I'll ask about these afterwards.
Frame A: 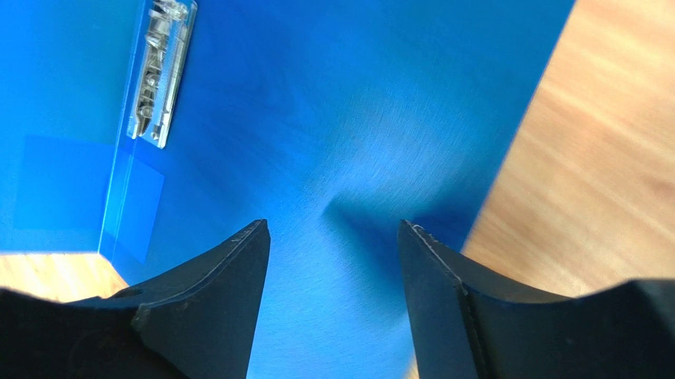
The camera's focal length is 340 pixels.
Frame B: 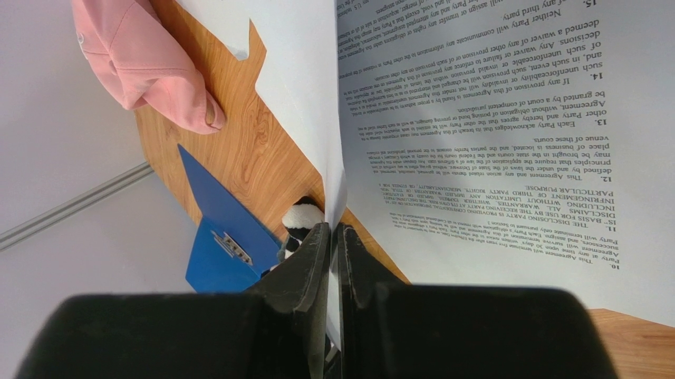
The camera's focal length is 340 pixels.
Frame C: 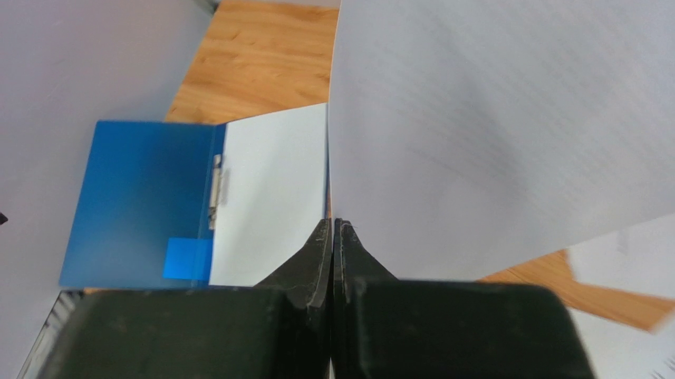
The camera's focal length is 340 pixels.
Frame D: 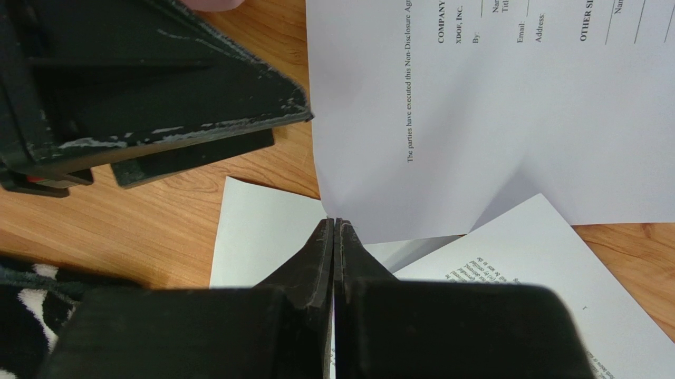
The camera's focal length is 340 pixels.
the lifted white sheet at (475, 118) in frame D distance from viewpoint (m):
0.181
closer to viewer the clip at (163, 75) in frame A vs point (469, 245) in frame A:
point (469, 245) in frame A
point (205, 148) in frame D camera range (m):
0.171
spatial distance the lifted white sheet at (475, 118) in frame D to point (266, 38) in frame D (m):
0.119
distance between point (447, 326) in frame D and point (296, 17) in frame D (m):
0.176
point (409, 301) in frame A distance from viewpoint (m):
0.124
